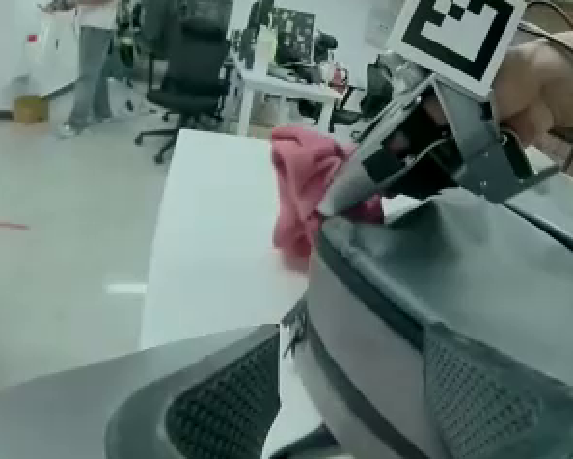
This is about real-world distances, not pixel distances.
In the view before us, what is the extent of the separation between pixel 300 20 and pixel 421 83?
1673 millimetres

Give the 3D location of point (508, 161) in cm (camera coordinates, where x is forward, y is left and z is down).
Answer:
(15.2, -14.4, -4.2)

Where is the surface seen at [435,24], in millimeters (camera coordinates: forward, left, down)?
(119, -76, -110)

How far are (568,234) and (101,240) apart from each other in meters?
1.65

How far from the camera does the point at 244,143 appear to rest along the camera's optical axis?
557mm

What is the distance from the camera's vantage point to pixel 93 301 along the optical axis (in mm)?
1099

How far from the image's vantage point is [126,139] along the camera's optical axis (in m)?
2.28

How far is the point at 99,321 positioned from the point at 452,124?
1266 millimetres

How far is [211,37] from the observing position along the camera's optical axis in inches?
87.40

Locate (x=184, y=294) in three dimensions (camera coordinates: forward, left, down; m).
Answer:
(0.249, 0.086, 0.055)

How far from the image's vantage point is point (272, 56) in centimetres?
150.3

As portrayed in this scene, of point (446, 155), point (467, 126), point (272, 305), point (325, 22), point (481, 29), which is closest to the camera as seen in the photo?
point (481, 29)

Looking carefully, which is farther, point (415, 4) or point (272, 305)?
point (272, 305)

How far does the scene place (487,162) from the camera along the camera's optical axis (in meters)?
0.15

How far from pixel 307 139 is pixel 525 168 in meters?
0.16

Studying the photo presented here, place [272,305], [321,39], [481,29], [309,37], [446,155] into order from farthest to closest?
[321,39], [309,37], [272,305], [446,155], [481,29]

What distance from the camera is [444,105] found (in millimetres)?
141

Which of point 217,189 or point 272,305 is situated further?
point 217,189

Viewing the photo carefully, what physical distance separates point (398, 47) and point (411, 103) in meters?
0.04

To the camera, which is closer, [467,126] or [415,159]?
[467,126]

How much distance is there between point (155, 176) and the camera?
192.8 cm

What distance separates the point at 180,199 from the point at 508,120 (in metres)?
0.35

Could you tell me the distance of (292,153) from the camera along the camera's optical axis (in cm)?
20.1
